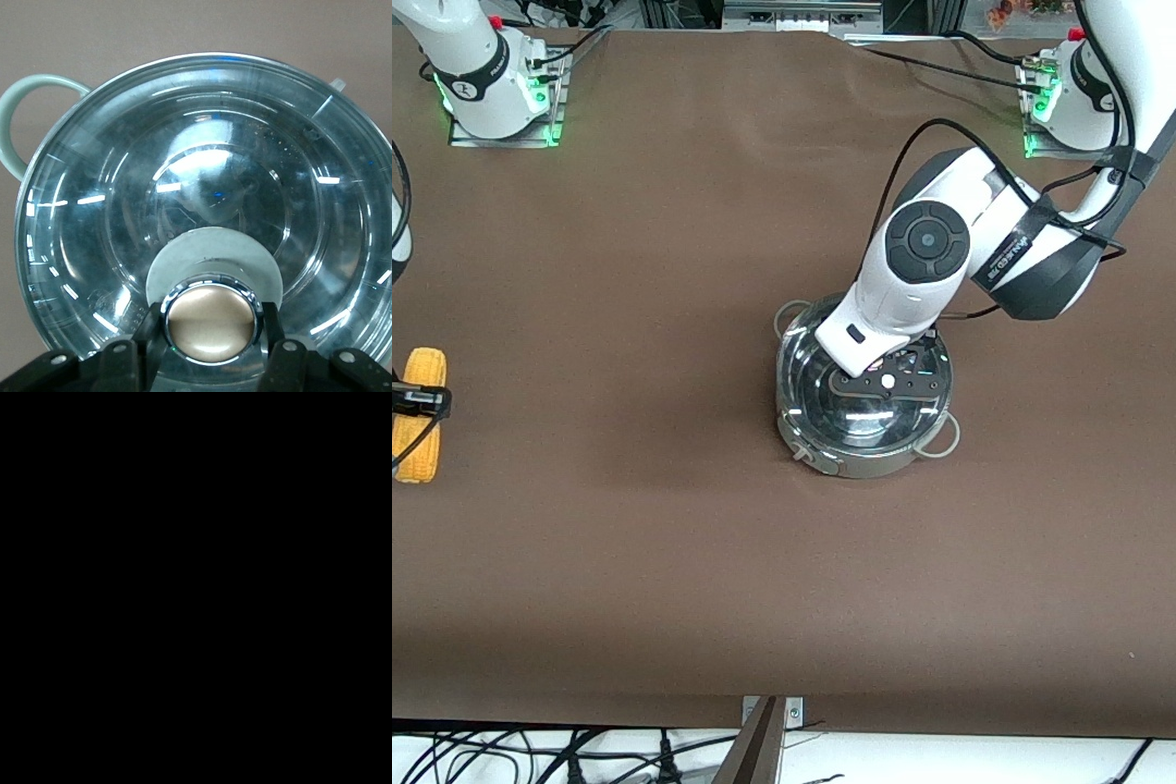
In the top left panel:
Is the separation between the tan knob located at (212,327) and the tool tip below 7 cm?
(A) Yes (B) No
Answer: (A)
